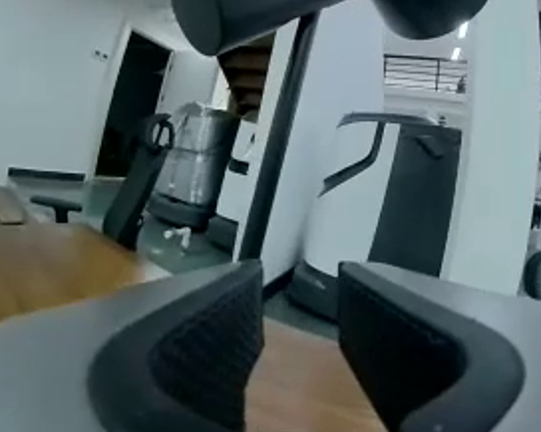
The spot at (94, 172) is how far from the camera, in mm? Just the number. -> 3674
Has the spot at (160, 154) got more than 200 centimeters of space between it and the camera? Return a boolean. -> false
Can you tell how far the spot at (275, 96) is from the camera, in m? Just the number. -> 1.272
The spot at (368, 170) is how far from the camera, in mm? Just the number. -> 1362
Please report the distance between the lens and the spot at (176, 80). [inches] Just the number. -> 161.8
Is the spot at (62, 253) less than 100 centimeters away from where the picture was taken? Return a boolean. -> true
